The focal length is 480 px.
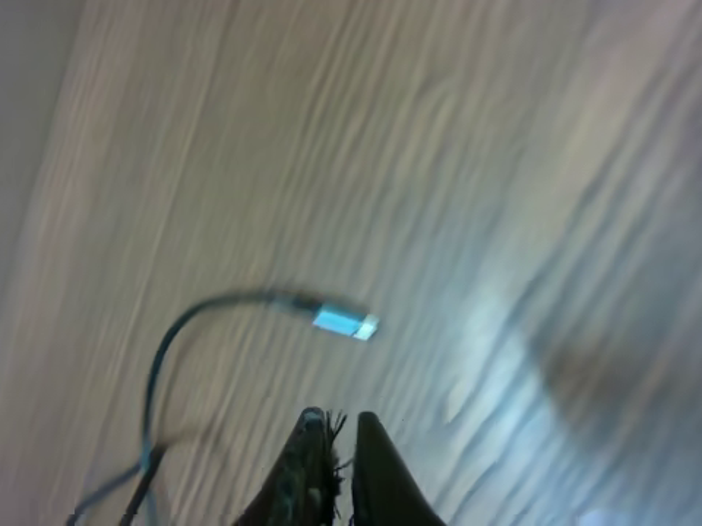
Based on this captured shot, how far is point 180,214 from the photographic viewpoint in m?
0.290

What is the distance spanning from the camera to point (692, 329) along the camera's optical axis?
6.35 inches

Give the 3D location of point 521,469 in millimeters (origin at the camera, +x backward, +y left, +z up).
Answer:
(-186, -67, -81)

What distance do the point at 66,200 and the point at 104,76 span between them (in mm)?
96

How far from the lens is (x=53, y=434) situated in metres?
0.344

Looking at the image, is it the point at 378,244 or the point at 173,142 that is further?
the point at 173,142

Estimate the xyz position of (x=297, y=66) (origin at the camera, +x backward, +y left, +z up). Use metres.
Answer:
(-0.253, 0.028, 0.105)

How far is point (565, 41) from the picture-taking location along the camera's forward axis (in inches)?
7.37

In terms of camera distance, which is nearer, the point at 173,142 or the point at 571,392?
the point at 571,392

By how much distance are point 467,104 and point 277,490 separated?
183mm

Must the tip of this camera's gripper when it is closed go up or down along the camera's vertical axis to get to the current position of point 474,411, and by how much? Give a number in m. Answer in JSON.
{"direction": "down", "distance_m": 0.027}

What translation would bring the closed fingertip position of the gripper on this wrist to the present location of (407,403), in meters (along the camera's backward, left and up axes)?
(-0.116, -0.025, -0.028)

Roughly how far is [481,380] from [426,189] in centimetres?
8.6

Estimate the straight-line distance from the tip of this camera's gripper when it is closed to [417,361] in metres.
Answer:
0.119

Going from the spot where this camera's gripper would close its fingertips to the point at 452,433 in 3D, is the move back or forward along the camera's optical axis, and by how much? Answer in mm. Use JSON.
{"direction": "forward", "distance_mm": 105}

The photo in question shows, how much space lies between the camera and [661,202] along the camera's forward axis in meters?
0.168

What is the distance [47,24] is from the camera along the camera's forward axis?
1.197 feet

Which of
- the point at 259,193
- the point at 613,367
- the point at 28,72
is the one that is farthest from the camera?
the point at 28,72

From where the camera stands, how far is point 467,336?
0.200 metres

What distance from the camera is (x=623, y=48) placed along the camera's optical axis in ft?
0.580

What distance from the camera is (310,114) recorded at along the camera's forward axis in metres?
0.246

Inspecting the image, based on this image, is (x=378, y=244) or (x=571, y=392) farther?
(x=378, y=244)

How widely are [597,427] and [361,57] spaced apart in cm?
19.2

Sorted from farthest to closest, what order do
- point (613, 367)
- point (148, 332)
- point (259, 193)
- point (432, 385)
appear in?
1. point (148, 332)
2. point (259, 193)
3. point (432, 385)
4. point (613, 367)

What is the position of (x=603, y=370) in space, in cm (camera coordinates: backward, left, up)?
(-17.4, -9.3, -4.0)

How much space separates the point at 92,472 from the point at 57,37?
0.330 meters

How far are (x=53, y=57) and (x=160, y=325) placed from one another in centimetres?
24.8
